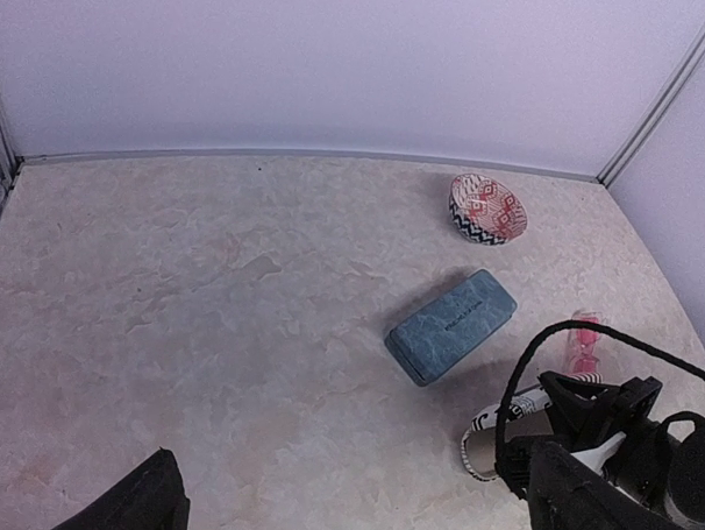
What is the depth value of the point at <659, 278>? 66 centimeters.
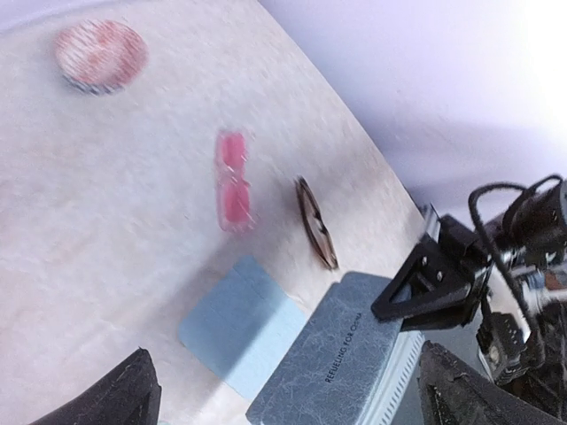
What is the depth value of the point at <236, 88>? 48 centimeters.
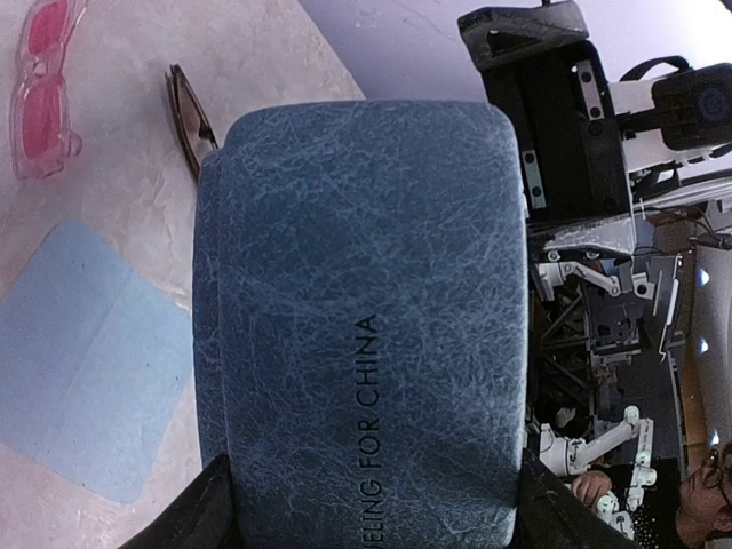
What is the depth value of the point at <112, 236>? 23 centimeters.
